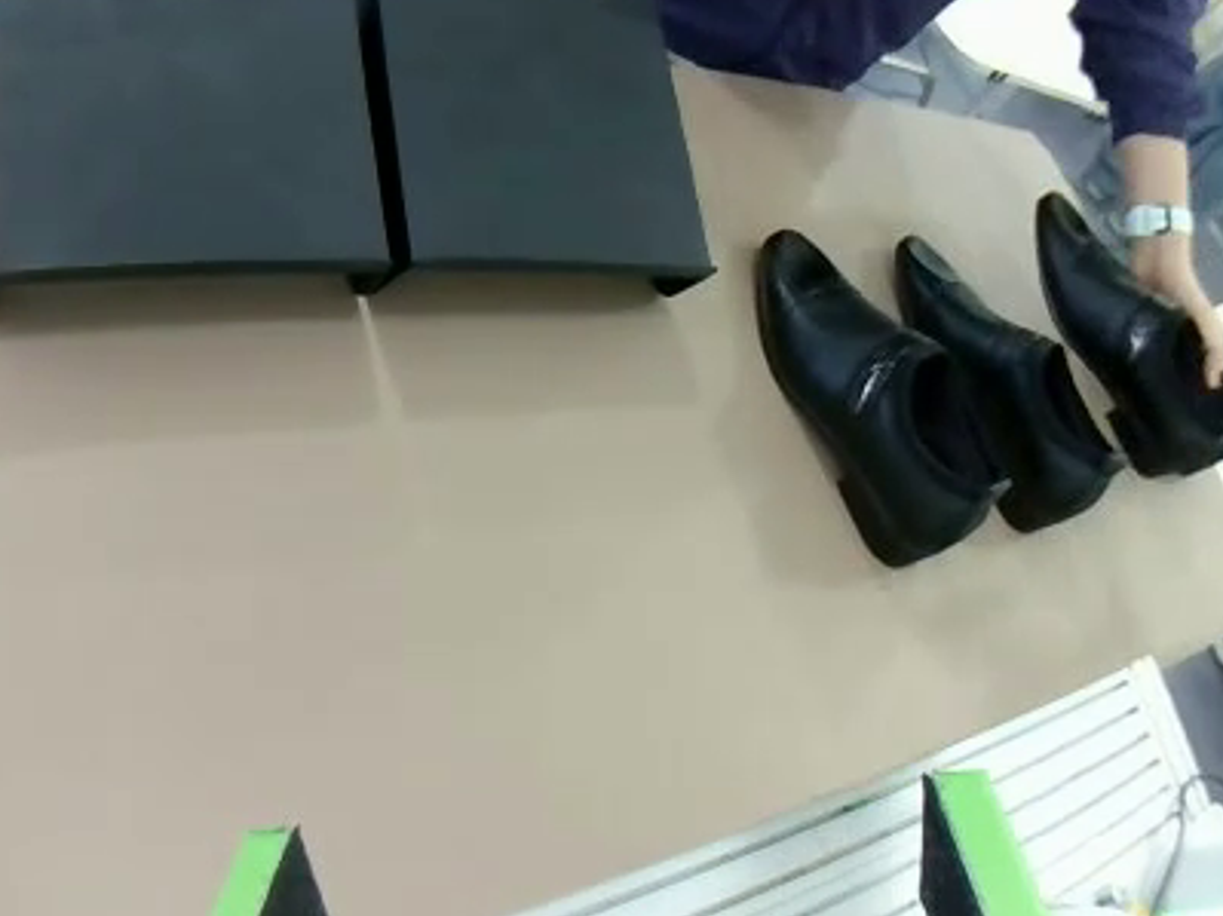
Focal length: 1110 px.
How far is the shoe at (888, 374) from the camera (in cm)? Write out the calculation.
Actual size ≈ 10.4 cm
Endpoints: (808, 419), (939, 347)
Apparent size = √((939 − 808)² + (419 − 347)²) = 149 px
Distance = focal length × actual size / apparent size = 1110 × 10.4 / 149 = 77.5 cm
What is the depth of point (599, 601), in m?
0.633
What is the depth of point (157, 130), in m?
0.522
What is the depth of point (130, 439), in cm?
53.5
